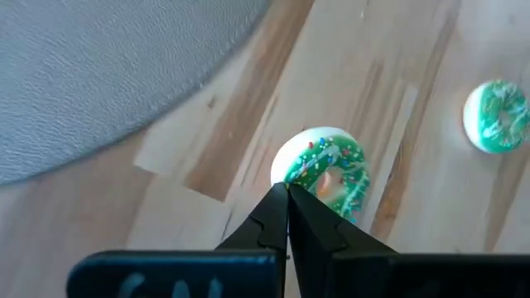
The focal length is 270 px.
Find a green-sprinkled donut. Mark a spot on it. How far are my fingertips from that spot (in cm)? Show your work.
Where the fingertips would meet: pixel (291, 199), depth: about 11.0 cm
Green-sprinkled donut: pixel (495, 108), depth: about 17.2 cm
Forward = object depth - fingertip depth = 17.2 - 11.0 = 6.2 cm
Right of the fingertips: about 13.8 cm
Down from the fingertips: about -4.7 cm
Distance = sqrt(forward^2 + right^2 + down^2) = sqrt(6.2^2 + 13.8^2 + (-4.7)^2) = 15.8 cm
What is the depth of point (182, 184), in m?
0.121
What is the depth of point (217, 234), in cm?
12.7
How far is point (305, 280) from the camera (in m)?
0.078
